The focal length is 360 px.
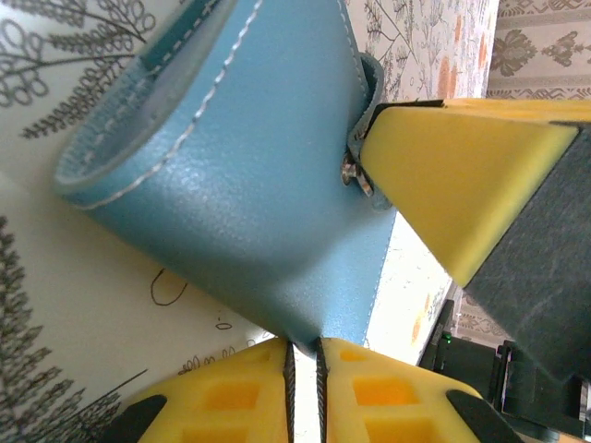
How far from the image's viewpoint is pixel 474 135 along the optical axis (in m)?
0.069

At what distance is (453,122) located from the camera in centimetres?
7.2

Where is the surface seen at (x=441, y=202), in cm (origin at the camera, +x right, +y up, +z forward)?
(3.0, 0.4, 7.4)

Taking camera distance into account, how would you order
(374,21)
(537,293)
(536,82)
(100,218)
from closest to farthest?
(100,218), (537,293), (374,21), (536,82)

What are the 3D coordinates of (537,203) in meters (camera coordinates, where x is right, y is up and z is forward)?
(0.043, 0.003, 0.064)

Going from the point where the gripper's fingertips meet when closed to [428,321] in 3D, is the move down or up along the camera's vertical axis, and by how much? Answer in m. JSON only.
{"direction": "down", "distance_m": 0.072}

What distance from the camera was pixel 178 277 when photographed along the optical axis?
2.76 inches

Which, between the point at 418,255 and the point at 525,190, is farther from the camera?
the point at 418,255

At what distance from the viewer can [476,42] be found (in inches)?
14.50

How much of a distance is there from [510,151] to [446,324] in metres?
0.438

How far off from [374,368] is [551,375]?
39 mm

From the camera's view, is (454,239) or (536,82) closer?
(454,239)

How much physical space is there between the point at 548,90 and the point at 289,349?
25.25 inches

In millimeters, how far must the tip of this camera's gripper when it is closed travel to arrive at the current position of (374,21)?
120

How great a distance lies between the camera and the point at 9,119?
0.043 m

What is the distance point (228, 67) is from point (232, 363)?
0.057 metres

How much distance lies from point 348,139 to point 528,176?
0.040 meters

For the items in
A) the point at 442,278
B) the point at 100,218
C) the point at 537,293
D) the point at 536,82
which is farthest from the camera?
the point at 536,82

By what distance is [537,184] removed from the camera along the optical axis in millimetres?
63

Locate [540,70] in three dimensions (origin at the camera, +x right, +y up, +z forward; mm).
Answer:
(370, 232, 544)

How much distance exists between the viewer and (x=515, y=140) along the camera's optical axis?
0.064 metres

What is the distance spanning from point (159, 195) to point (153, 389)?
39 millimetres

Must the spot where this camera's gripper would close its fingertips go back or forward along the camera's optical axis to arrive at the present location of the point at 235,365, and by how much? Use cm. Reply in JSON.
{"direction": "back", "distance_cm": 2.0}

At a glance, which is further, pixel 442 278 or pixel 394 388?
pixel 442 278

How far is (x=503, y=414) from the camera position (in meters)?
0.361

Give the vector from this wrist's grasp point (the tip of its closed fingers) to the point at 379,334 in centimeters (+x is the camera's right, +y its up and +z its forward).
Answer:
(4.6, -3.2, 11.8)

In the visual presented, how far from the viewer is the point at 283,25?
0.062m
